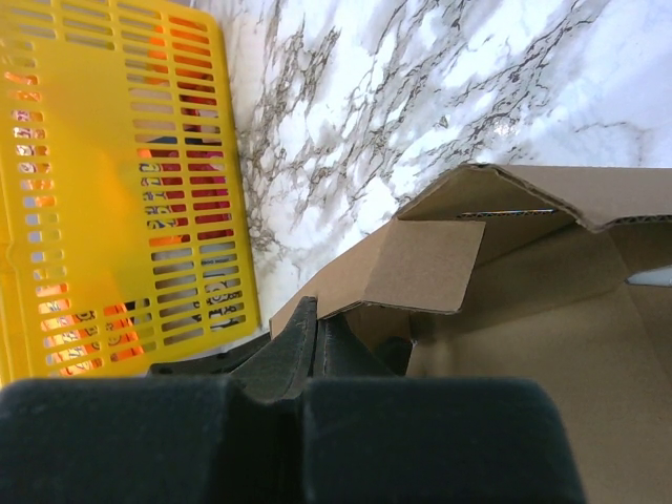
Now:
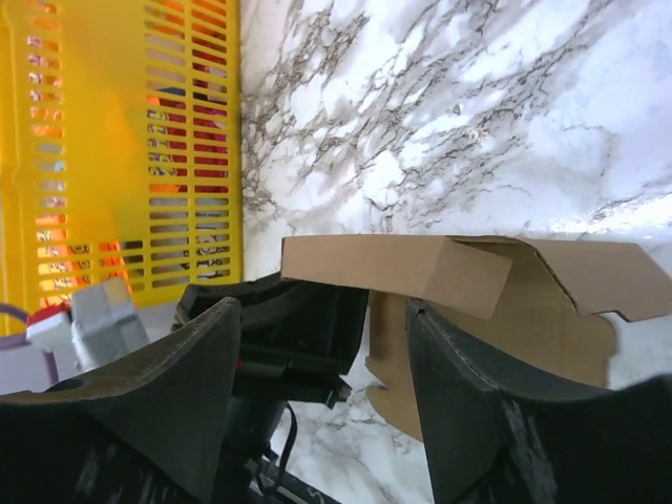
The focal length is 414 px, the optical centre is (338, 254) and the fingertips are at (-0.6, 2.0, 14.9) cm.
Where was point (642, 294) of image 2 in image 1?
out of view
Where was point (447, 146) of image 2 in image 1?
[439, 166]
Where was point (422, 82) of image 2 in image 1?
[402, 95]
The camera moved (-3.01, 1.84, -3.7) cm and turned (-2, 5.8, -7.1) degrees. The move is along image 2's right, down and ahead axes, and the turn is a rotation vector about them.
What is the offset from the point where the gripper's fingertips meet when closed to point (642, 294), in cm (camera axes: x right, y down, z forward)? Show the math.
Same point in image 1: out of view, so can't triangulate
Estimated depth ≈ 14.6 cm
Right of the camera ≈ 10.9 cm
Down from the camera ≈ 1.4 cm
Offset = (right, down, depth) - fingertips = (10.9, 1.4, 14.6) - (-0.6, 2.0, 14.9) = (11.5, -0.6, -0.3) cm
Would closing now pinch that exact spot? no
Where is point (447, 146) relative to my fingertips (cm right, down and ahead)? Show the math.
Same point in image 1: (439, 166)
Lens distortion: small
Without the rotation = (439, 166) rotated by (2, -5.8, 7.1) degrees = (407, 163)
Shift in x = 407 - 447 = -40 px
Pixels from centre = 407 - 338 = 69 px
Depth = (focal length × move right - pixels from centre × move ahead) / shift = (414 × (-3.01) - 69 × (-3.7)) / (-40) = (-1246.14 - (-255.3)) / (-40) = -990.84 / (-40) = 24.8 cm
Right of the camera = (x - centre x) × depth / focal length = (447 - 338) × 24.8 / 414 = 6.5 cm
Down from the camera = (y - centre y) × depth / focal length = (146 - 254) × 24.8 / 414 = -6.5 cm
Offset = (right, down, depth) - fingertips = (6.5, -6.5, 24.8) - (-0.6, 2.0, 14.9) = (7.1, -8.5, 9.9) cm
Would closing now pinch that exact spot? no
